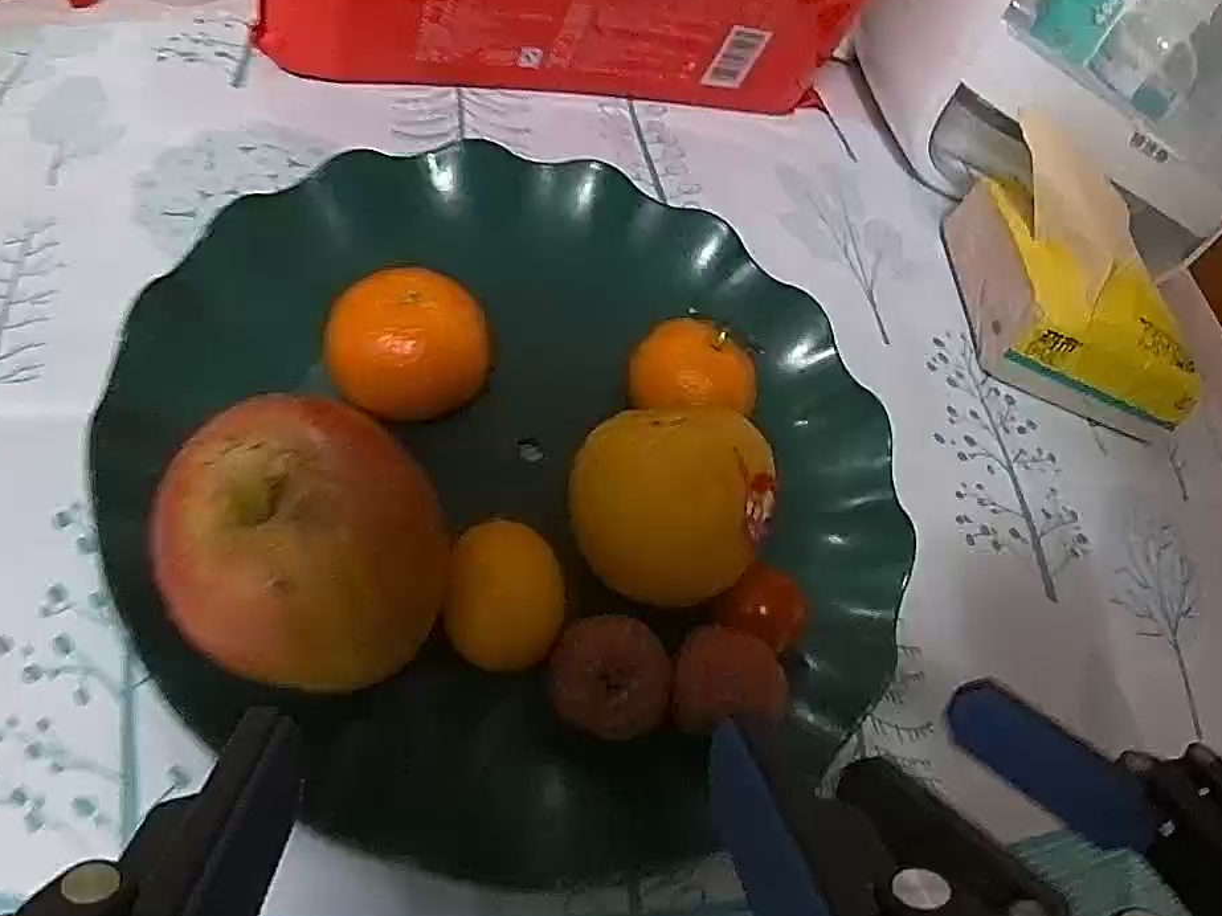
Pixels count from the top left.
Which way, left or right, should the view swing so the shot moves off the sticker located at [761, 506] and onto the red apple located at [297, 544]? left
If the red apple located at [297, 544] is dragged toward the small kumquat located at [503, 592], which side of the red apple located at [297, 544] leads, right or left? right
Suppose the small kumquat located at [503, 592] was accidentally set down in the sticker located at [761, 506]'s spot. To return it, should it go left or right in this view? left
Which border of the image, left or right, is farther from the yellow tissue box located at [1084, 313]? left
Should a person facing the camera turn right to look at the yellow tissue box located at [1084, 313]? no
